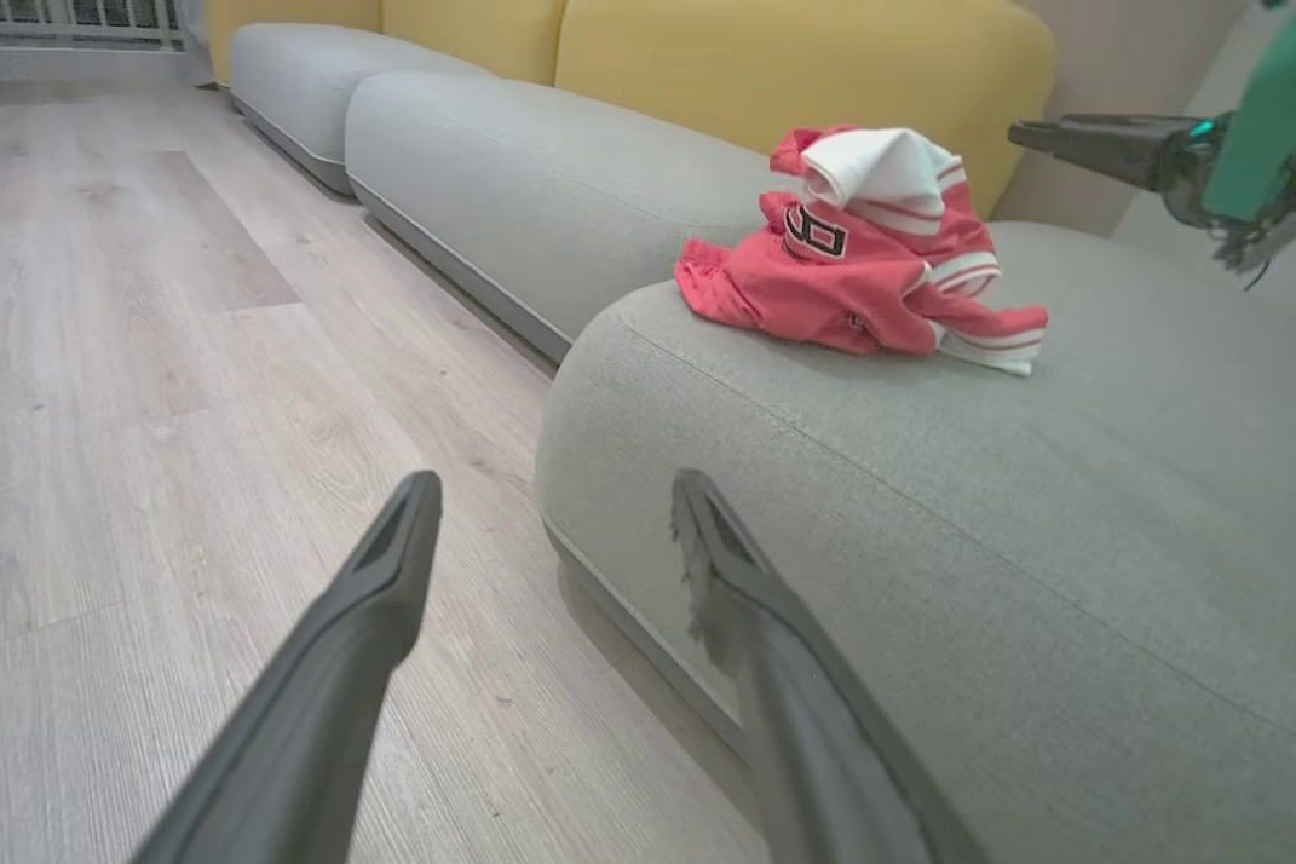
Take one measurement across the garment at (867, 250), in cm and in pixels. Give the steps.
Real span ≈ 15.1 cm
Endpoints: (854, 352), (883, 130)
Apparent span = sqrt((883 - 854)^2 + (352 - 130)^2) = 224 px
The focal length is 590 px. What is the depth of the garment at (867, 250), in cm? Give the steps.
Distance = focal length * real span / apparent span = 590 * 15.1 / 224 = 39.8 cm
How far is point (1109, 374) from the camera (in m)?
0.461
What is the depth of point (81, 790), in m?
0.443
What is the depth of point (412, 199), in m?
1.286
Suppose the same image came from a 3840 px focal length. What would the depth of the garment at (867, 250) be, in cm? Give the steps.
Distance = focal length * real span / apparent span = 3840 * 15.1 / 224 = 258.9 cm
